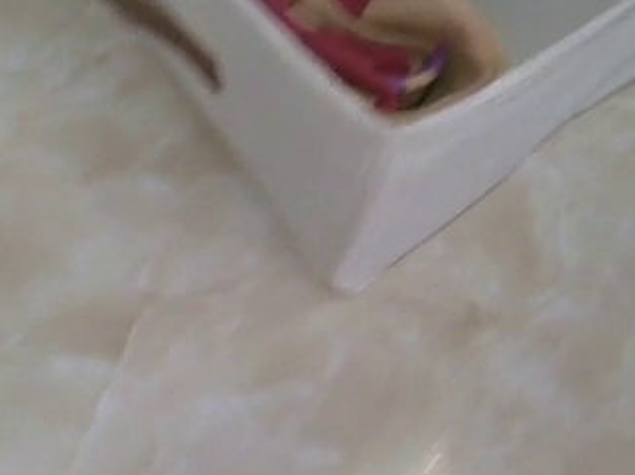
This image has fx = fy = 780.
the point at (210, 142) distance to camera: 341 millimetres
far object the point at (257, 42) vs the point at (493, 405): The point at (493, 405)
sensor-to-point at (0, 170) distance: 314 millimetres
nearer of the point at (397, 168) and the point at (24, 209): The point at (397, 168)
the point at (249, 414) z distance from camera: 285 millimetres
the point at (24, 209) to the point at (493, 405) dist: 202 millimetres
